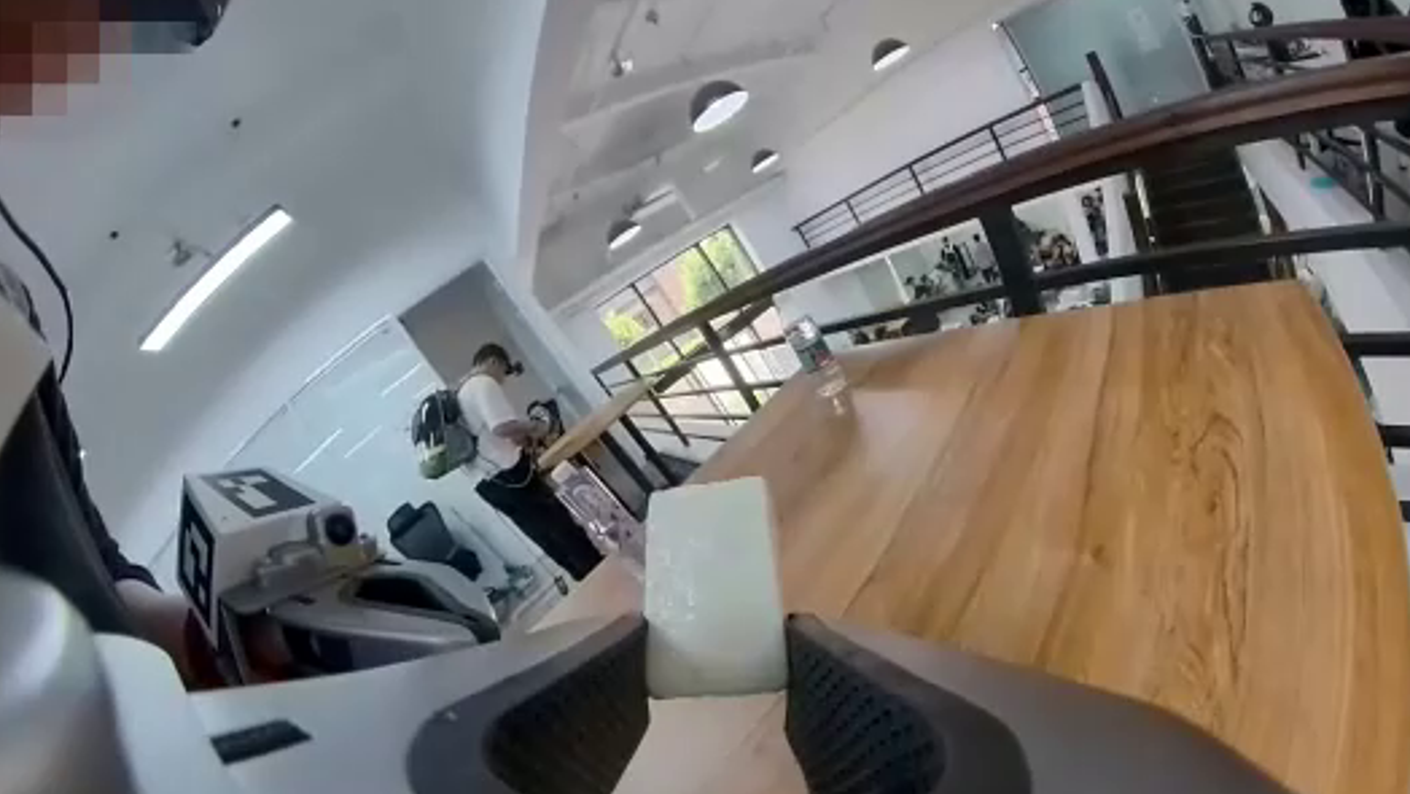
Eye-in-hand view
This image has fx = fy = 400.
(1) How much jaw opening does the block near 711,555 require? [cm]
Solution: approx. 3.6 cm
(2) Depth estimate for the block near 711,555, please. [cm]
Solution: approx. 10.6 cm
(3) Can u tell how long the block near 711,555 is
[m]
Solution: approx. 0.058 m
